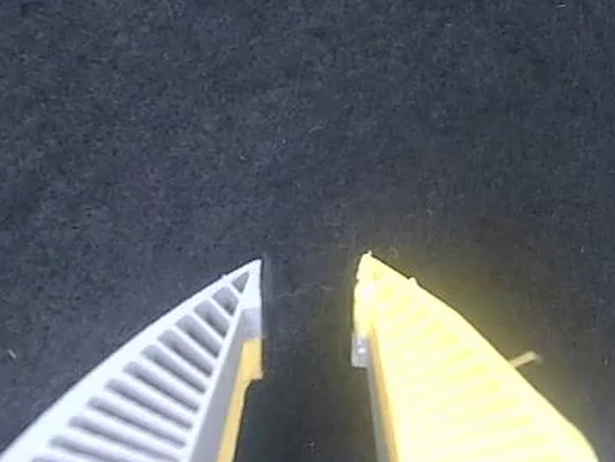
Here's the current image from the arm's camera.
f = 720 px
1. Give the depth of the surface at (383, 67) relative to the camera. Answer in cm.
18.8cm
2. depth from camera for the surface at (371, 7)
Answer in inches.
7.4in
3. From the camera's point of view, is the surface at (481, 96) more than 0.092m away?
yes
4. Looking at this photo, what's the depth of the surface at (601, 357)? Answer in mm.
200mm
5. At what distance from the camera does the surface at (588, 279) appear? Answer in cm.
20.1cm
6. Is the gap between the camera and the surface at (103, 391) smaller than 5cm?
no
